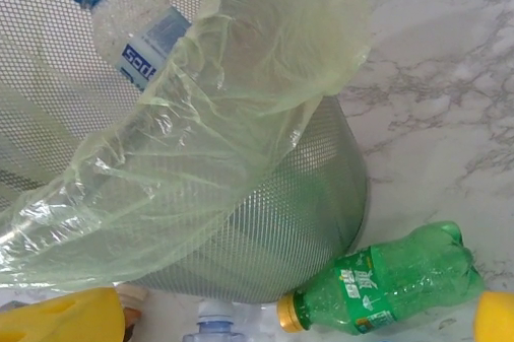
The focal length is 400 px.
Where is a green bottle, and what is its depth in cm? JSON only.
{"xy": [372, 288], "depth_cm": 29.3}
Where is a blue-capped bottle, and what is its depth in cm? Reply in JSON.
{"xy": [137, 24], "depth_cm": 28.9}
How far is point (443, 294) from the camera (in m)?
0.287
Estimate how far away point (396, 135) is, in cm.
40.9
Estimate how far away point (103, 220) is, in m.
0.137
